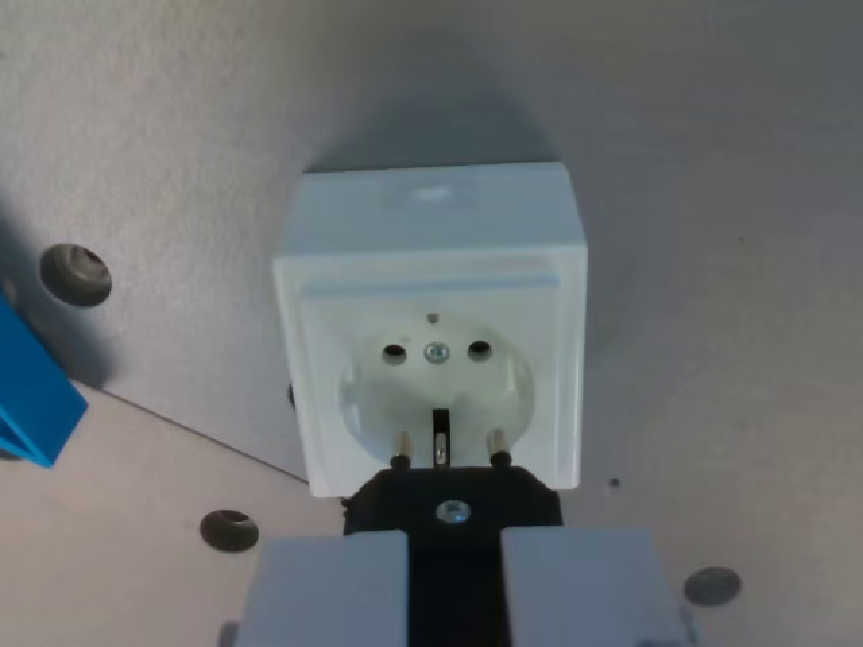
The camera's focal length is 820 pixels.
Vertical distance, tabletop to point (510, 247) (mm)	43
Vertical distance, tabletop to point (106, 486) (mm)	0
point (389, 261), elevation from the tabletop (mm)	44
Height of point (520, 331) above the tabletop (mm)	49
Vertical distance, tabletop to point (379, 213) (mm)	26
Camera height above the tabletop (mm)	185
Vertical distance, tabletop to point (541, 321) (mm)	49
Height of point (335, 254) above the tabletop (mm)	43
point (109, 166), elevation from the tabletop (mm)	0
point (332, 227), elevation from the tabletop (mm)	32
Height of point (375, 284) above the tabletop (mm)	47
